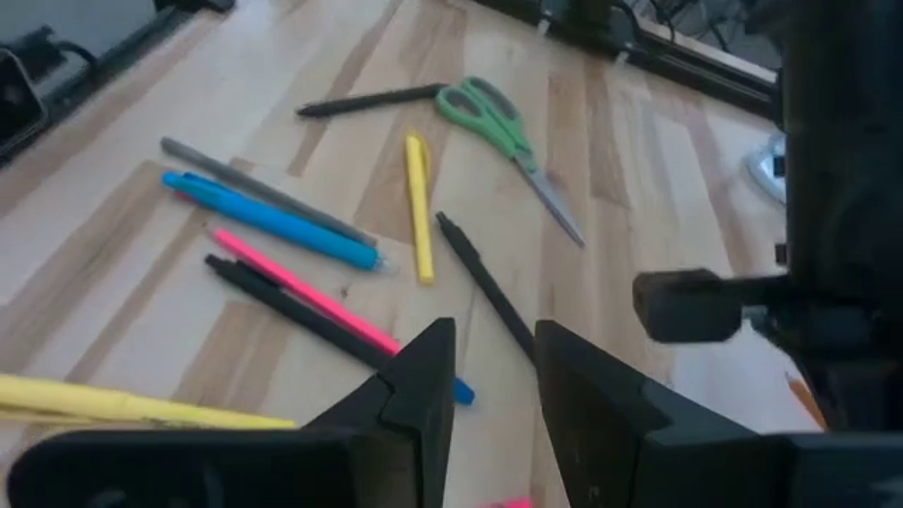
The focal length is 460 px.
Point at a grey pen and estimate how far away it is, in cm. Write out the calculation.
Location: (177, 148)
Opposite edges: (161, 141), (374, 245)
Apparent size = √((374 - 161)² + (245 - 141)²) = 237 px
Real size ≈ 15.1 cm
Distance from the camera = focal length × real size / apparent size = 460 × 15.1 / 237 = 29.3 cm
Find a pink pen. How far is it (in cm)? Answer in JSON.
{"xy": [227, 239], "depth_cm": 26.0}
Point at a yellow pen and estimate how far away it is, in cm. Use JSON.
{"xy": [415, 146], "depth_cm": 35.1}
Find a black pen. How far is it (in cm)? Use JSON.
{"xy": [462, 247], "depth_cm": 30.5}
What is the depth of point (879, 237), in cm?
16.7
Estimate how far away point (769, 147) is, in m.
0.522
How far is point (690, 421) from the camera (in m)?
0.060
